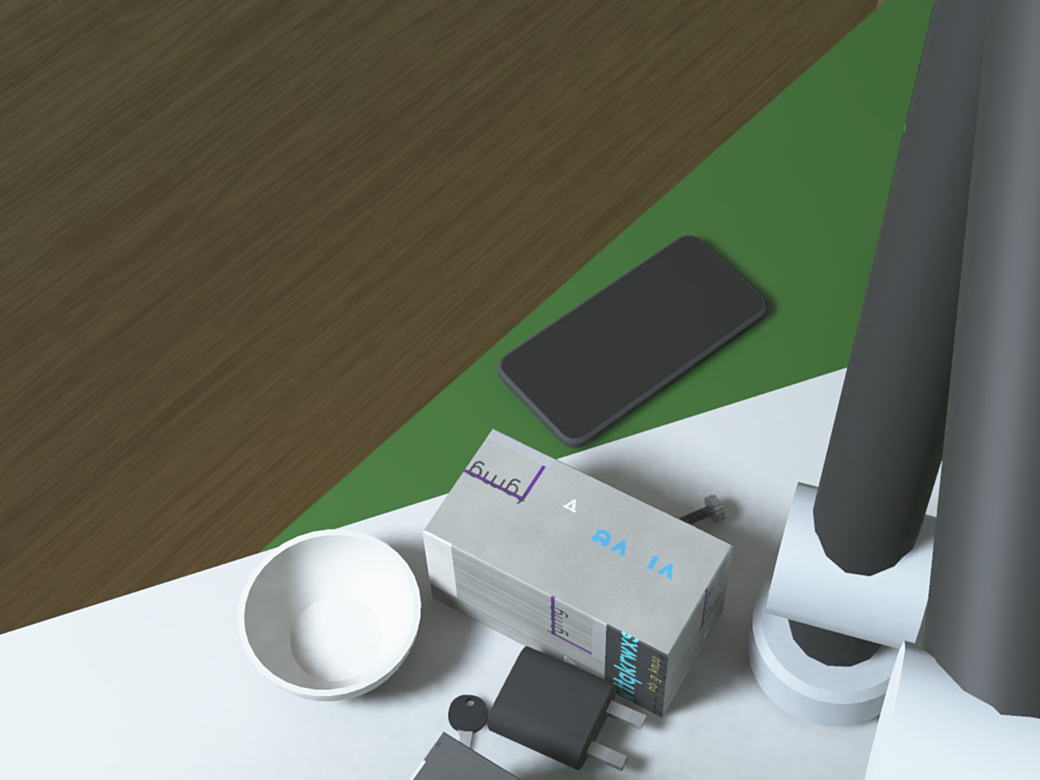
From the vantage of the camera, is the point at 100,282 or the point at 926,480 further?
the point at 100,282

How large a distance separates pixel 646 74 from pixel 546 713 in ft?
3.160

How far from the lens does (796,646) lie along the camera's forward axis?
0.816 m

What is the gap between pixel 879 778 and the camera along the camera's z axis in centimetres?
45.5

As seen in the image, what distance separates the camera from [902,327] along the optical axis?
0.653 meters

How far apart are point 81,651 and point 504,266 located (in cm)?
87.0

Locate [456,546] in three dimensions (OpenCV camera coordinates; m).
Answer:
(-0.029, 0.072, 0.809)

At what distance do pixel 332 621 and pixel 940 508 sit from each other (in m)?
0.441

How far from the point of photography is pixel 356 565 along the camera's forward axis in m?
0.865

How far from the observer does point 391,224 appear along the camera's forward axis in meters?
1.469

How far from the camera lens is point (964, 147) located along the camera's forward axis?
0.595 metres

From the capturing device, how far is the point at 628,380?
930 millimetres

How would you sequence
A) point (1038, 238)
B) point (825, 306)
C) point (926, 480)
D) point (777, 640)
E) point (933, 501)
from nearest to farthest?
point (1038, 238) < point (926, 480) < point (777, 640) < point (933, 501) < point (825, 306)

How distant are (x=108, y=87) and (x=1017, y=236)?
0.765 meters

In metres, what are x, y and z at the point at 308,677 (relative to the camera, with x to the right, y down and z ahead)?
(-0.101, 0.138, 0.846)

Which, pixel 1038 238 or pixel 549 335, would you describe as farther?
pixel 549 335

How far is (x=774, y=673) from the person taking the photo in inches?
32.01
